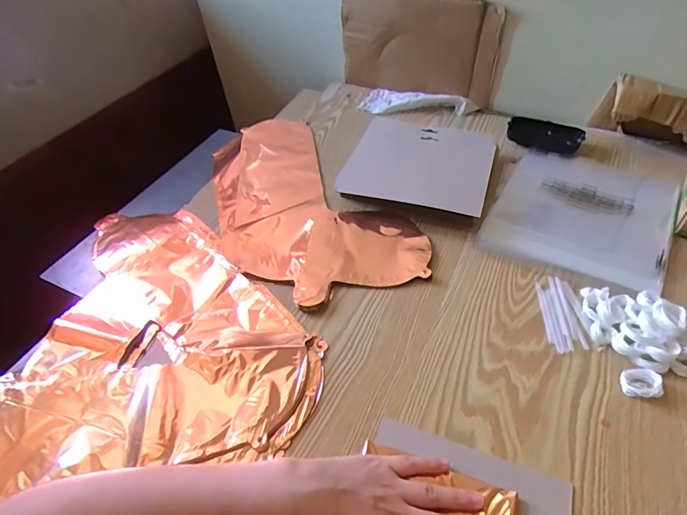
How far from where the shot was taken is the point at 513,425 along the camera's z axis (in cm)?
38.4

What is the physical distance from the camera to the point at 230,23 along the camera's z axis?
3.645 ft

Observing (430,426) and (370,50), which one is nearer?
(430,426)

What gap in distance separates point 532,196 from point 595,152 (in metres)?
0.17

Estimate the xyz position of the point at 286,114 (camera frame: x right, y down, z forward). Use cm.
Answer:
(-10.6, -26.8, 79.1)

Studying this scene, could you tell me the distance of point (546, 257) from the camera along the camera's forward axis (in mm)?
518

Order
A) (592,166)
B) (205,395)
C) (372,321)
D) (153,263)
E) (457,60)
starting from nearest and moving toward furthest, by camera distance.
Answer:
(205,395) → (372,321) → (153,263) → (592,166) → (457,60)

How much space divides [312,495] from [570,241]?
1.400ft

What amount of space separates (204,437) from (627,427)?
382mm

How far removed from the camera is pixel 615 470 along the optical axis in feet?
1.16

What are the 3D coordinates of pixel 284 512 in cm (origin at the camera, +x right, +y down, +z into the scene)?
(-4.2, 18.3, 30.2)

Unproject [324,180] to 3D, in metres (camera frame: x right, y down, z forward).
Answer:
(-0.030, -0.119, 0.653)

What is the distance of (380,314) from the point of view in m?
0.48

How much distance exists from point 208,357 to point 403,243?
269mm

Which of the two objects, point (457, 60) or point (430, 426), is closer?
point (430, 426)

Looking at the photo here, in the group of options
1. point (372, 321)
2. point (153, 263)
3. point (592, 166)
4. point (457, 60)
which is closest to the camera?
point (372, 321)

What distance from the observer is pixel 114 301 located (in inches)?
21.32

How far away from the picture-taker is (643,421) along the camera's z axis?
379 millimetres

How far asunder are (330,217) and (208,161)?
0.34 meters

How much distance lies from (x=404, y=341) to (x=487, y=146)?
342mm

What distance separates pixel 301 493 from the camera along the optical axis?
1.013ft

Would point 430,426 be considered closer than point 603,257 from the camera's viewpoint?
Yes

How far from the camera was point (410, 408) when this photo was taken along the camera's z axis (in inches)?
15.85
